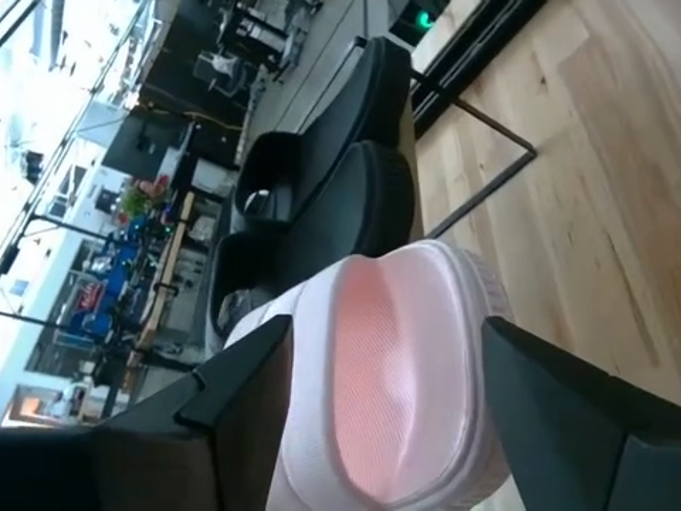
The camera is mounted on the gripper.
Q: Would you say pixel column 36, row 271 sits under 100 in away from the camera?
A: no
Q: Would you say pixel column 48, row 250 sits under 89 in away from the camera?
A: no
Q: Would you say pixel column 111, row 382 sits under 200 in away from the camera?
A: yes
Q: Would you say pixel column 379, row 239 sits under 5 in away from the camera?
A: no
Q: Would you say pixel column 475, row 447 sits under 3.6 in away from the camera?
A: no
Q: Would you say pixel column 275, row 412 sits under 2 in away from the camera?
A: no
